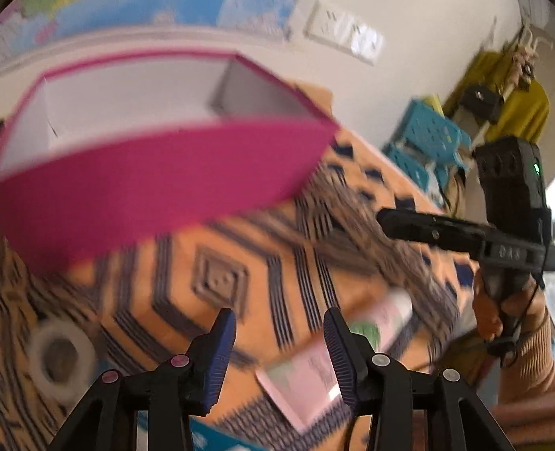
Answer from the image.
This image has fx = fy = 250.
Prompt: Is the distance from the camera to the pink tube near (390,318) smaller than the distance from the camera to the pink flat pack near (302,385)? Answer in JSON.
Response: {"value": false}

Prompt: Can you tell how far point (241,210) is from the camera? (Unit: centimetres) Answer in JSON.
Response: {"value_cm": 23.0}

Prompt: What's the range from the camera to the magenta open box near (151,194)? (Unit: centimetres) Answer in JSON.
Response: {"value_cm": 15.2}

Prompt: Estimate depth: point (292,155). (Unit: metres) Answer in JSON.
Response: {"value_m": 0.208}

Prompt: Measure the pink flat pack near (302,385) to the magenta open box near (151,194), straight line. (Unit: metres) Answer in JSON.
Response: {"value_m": 0.164}

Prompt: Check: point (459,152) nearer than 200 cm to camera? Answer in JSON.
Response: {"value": true}

